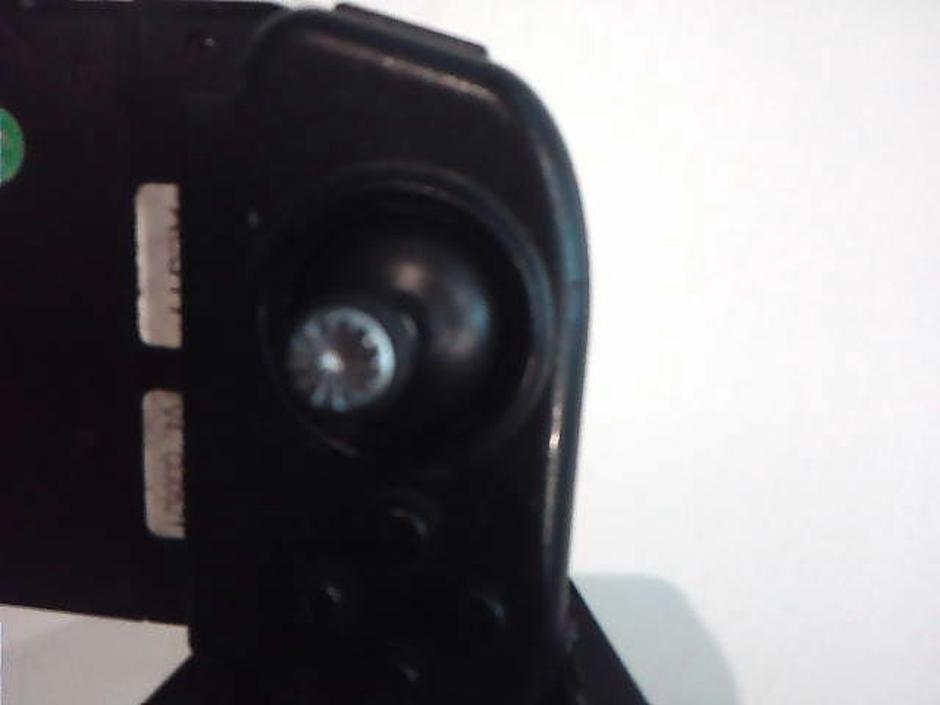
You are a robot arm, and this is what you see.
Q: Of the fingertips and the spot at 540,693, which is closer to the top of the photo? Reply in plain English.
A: The fingertips are nearer the top of the photo than the spot at 540,693.
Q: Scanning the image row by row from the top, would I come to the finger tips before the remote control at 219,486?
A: No.
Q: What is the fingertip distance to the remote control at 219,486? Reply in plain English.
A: Distance from the fingertips to the remote control at 219,486: 3.5 cm.
